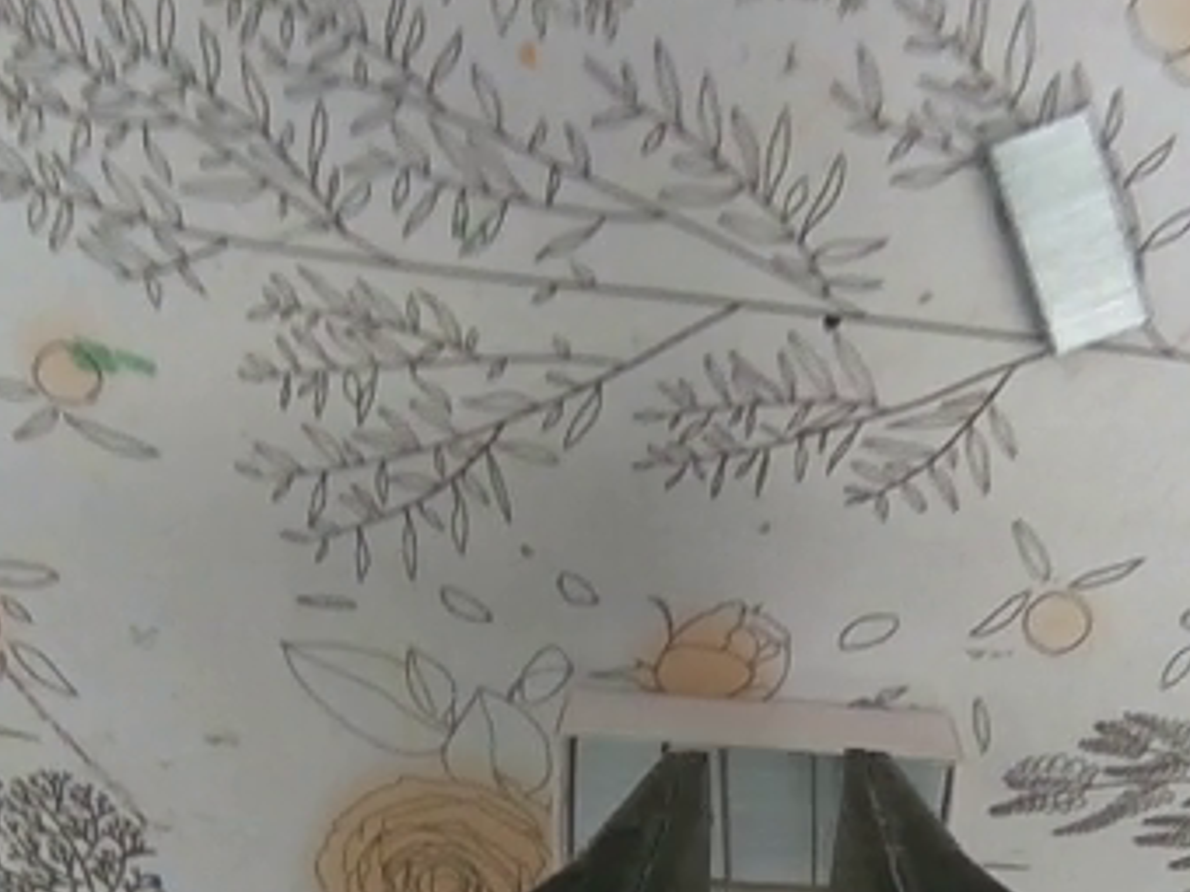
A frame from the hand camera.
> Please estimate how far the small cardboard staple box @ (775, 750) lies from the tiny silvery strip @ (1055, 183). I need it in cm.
8.6
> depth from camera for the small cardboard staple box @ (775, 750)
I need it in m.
0.199
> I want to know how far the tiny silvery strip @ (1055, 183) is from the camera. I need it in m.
0.160
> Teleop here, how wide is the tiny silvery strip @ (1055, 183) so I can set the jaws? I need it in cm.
1.2
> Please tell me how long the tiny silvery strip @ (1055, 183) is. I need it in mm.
26
